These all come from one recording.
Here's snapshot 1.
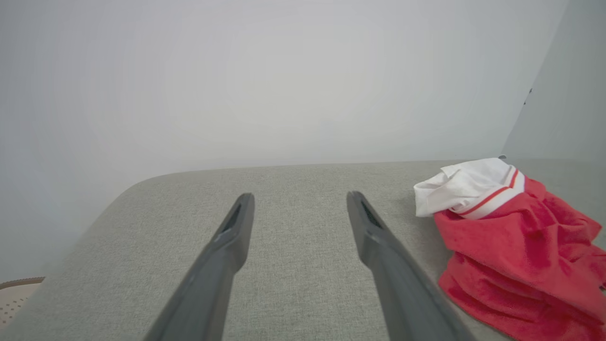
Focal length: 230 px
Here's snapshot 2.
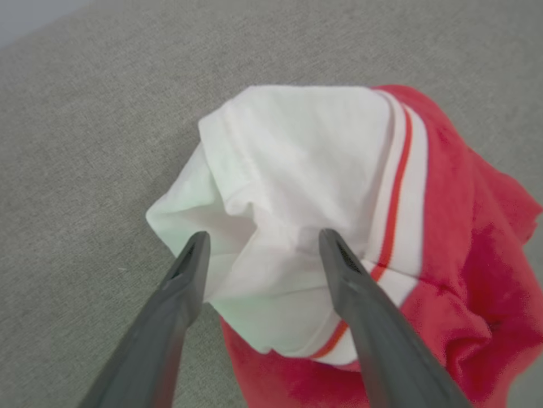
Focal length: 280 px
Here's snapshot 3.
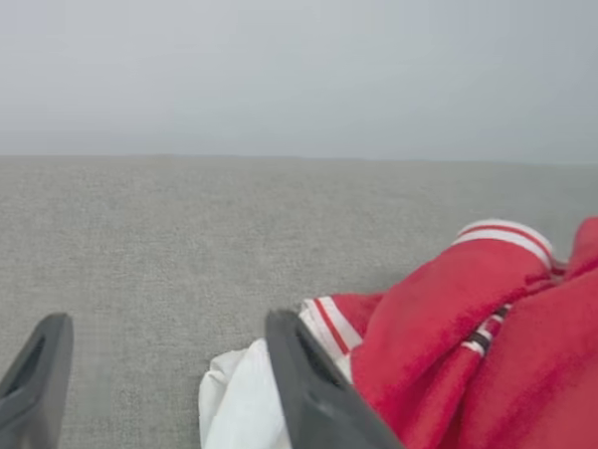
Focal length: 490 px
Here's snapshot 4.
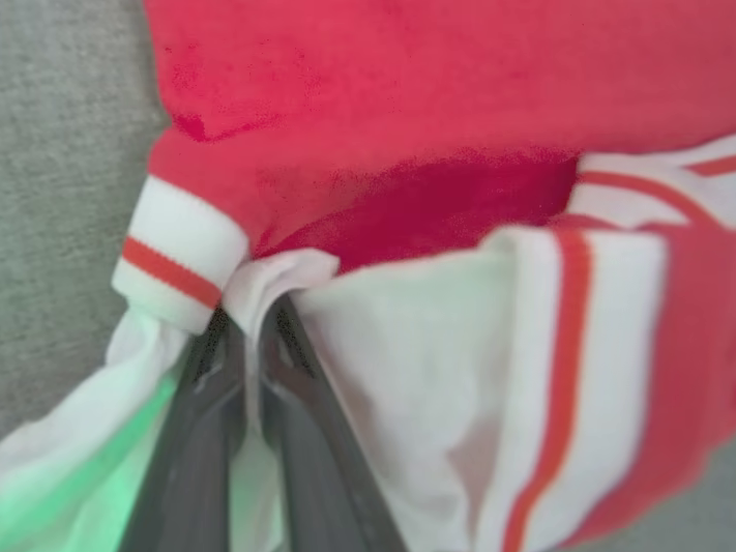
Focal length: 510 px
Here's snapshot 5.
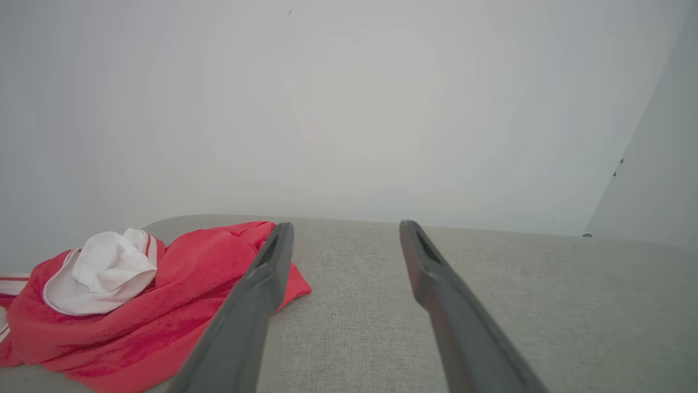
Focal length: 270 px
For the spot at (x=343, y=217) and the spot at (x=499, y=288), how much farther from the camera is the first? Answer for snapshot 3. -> Close to 5.7 inches.
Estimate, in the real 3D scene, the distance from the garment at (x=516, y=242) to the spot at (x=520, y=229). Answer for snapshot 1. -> I'd say 0.6 inches.
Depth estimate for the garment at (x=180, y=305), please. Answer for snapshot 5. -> 9.0 inches.
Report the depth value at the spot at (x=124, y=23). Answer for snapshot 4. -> 3.3 inches or so.
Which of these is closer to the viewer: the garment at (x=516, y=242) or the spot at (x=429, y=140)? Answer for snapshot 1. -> The garment at (x=516, y=242) is nearer.
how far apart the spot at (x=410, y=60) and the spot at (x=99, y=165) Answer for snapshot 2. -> Estimated: 10.6 inches.
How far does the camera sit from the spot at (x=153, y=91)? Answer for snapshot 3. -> Maybe 19.9 inches.
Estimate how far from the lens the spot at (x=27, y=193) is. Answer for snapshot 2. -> About 6.6 inches.
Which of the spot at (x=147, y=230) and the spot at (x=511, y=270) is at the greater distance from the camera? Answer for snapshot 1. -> Farther: the spot at (x=147, y=230)
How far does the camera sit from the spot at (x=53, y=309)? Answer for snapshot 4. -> 3.3 inches or so.
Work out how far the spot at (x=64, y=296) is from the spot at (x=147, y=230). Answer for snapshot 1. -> ~4.4 inches
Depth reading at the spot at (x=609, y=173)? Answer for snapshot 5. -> It's 24.9 inches away.
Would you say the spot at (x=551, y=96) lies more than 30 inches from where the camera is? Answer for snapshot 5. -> No
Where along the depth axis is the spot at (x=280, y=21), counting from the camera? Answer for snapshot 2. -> About 9.4 inches from the camera.
